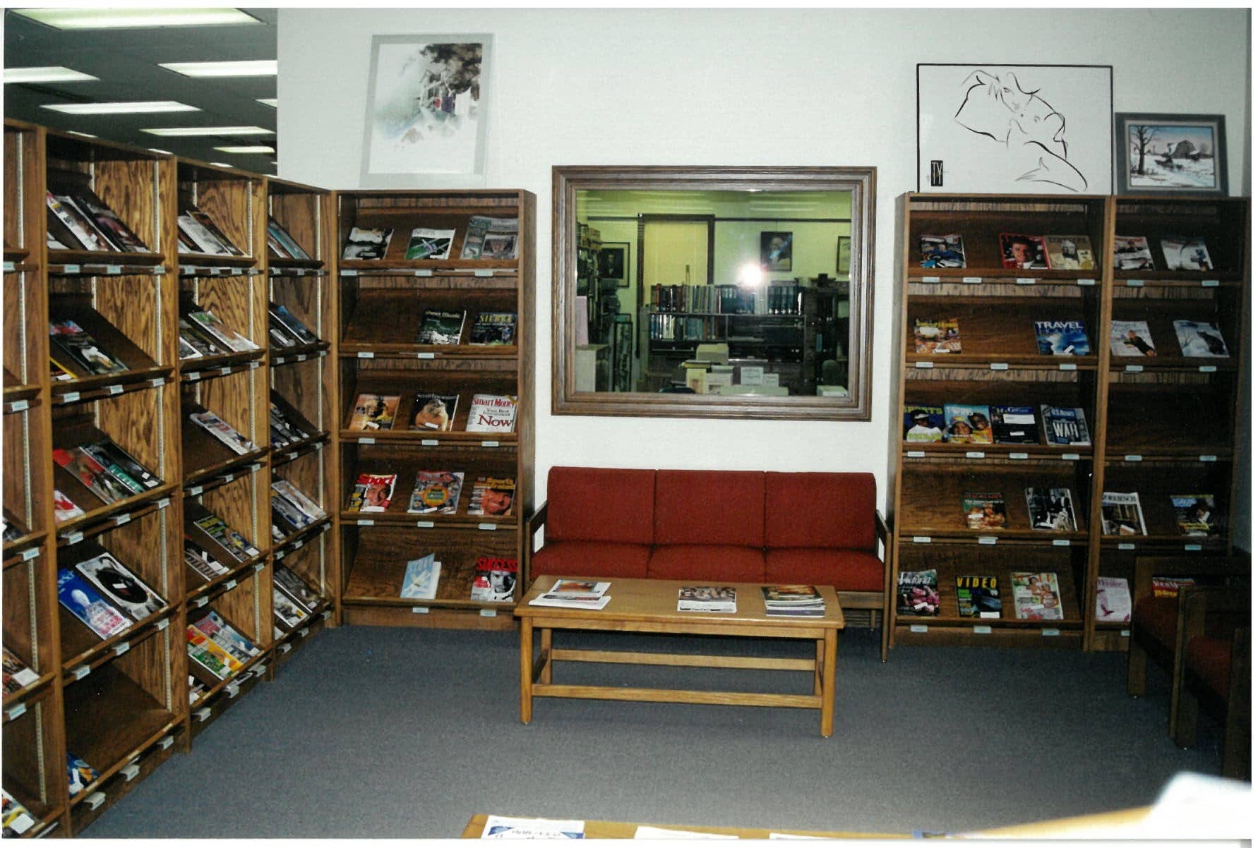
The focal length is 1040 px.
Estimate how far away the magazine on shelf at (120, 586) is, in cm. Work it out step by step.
Opposite edges: (89, 559), (153, 613)
Actual size ≈ 31.0 cm
Size in the image = √((153 - 89)² + (613 - 559)²) = 84 px
Distance = focal length · actual size / size in the image = 1040 · 31.0 / 84 = 383.8 cm
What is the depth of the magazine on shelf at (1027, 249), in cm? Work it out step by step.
Opposite edges: (1000, 252), (1046, 252)
Actual size ≈ 23.8 cm
Size in the image = 1046 - 1000 = 46 px
Distance = focal length · actual size / size in the image = 1040 · 23.8 / 46 = 538.1 cm
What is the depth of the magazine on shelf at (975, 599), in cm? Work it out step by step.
Opposite edges: (956, 597), (1000, 597)
Actual size ≈ 23.7 cm
Size in the image = 1000 - 956 = 44 px
Distance = focal length · actual size / size in the image = 1040 · 23.7 / 44 = 560.2 cm
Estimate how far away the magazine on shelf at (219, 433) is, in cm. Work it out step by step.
Opposite edges: (195, 412), (251, 452)
Actual size ≈ 30.4 cm
Size in the image = √((251 - 195)² + (452 - 412)²) = 69 px
Distance = focal length · actual size / size in the image = 1040 · 30.4 / 69 = 458.2 cm
